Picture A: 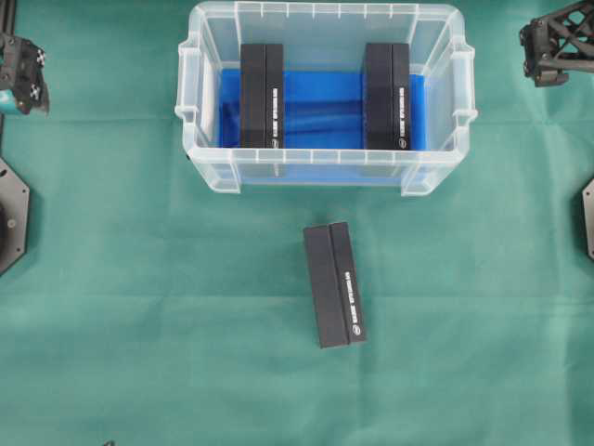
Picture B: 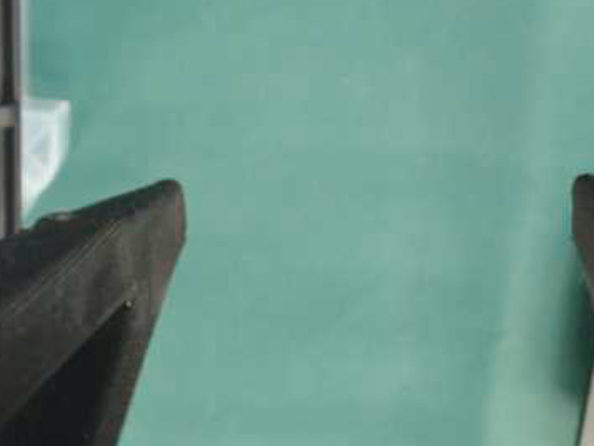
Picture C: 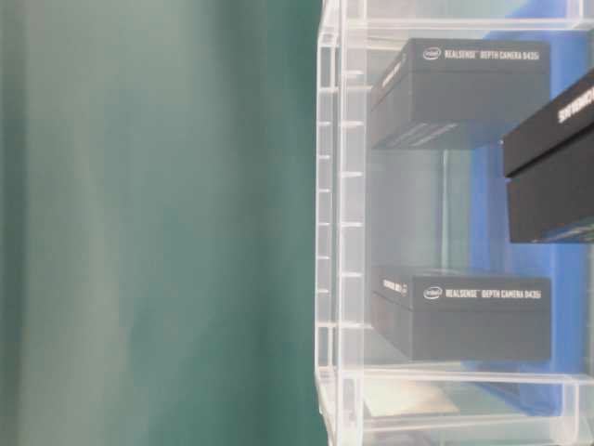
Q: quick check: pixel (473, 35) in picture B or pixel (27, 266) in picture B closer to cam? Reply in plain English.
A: Weighing pixel (473, 35) in picture B against pixel (27, 266) in picture B for camera distance, the nearer is pixel (27, 266) in picture B.
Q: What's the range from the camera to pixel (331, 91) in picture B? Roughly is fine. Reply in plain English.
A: Pixel (331, 91) in picture B lies at roughly 37cm from the camera.
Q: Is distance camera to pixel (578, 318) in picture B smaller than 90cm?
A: Yes
